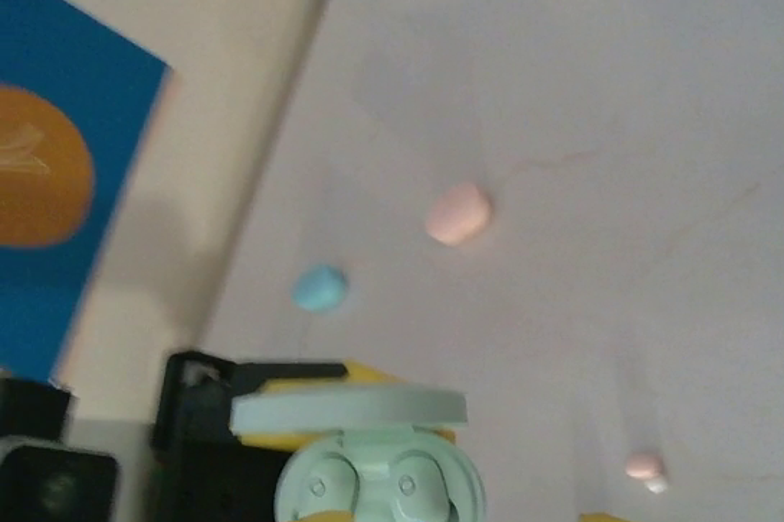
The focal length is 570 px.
Query: Which side border of the image, left or right, has less space between it and the loose pink earbud at 642,466?
Result: Right
Query: Which way should the loose pink earbud at 642,466 slide to reach the nearer side edge of the photo, right or left?
Result: Right
